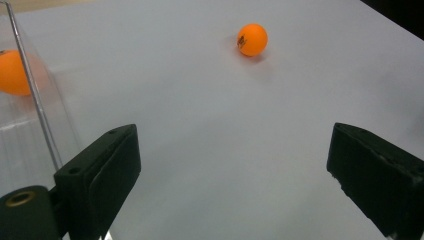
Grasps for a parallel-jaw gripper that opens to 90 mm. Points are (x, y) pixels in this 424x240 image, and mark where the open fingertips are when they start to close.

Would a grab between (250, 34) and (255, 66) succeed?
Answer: Yes

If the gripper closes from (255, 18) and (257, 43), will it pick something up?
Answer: No

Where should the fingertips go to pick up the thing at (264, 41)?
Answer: [[219, 50], [277, 50]]

